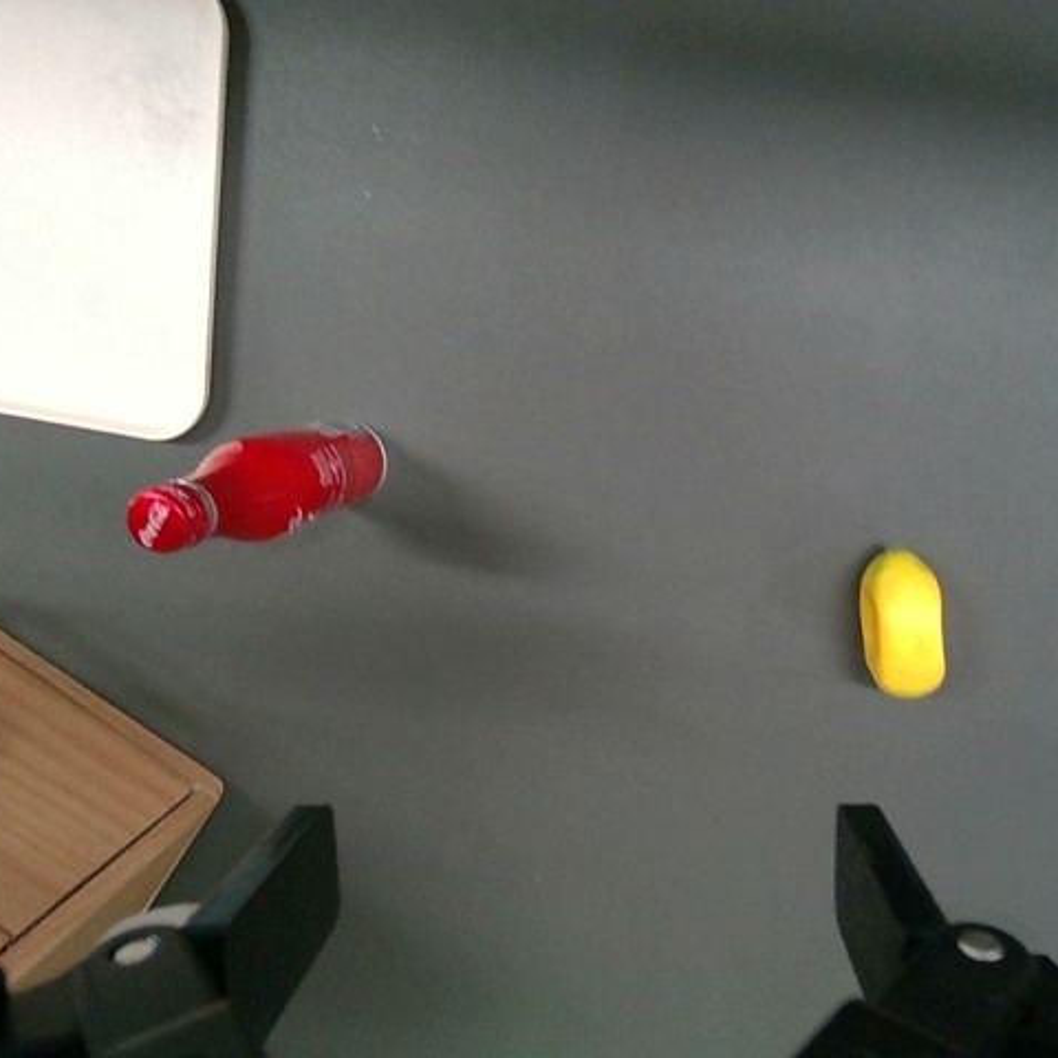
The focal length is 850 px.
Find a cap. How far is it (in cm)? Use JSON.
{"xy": [170, 516], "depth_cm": 34.1}
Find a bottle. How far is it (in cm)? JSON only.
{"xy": [258, 486], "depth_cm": 39.0}
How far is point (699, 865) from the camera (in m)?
0.558
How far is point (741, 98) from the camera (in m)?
0.458
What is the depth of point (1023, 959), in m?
0.093
